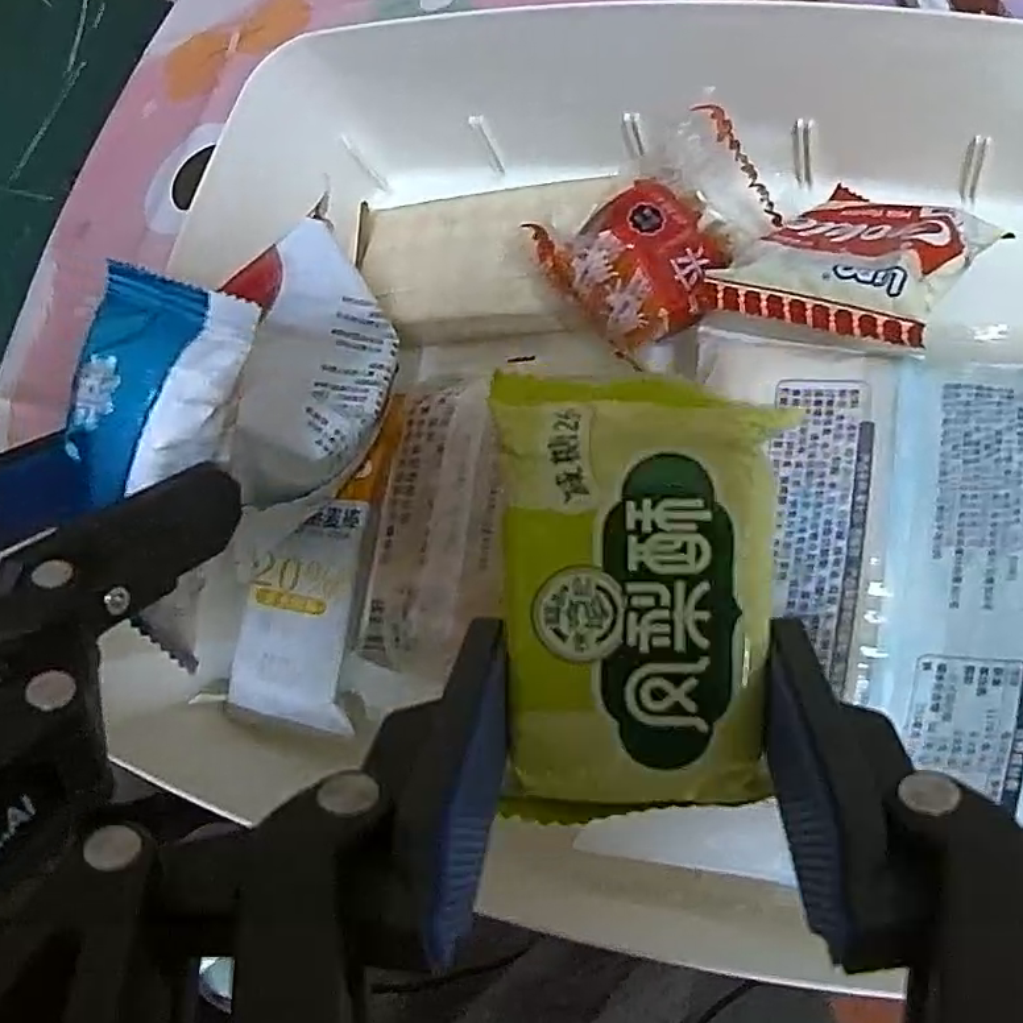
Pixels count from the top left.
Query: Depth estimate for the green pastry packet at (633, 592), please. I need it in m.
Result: 0.11 metres.
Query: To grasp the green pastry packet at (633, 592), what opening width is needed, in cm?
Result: 4 centimetres.
